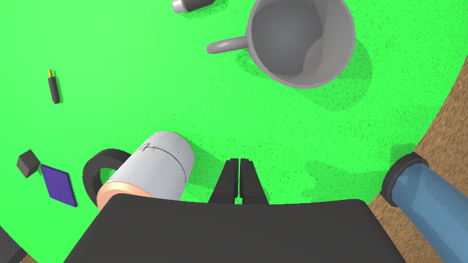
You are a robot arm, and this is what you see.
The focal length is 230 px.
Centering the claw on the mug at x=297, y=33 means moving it 2 inches right and 4 inches up.
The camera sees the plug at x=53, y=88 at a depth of 9 inches.
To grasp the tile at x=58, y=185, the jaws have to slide left.
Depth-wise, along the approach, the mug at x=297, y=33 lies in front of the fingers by 4 inches.
